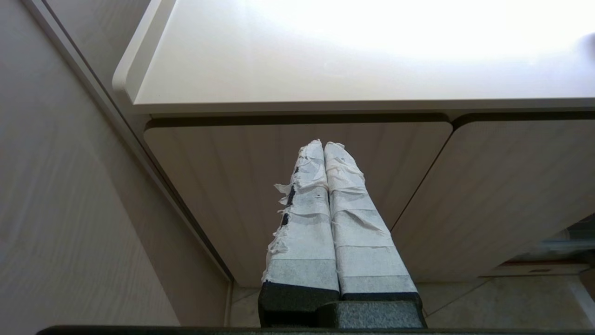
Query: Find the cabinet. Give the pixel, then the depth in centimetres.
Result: (248, 186), 51.8 cm
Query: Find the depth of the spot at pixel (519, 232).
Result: Around 72.4 cm
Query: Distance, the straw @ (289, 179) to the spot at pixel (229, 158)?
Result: No straw in this image
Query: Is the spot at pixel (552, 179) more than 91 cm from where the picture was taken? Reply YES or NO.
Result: NO
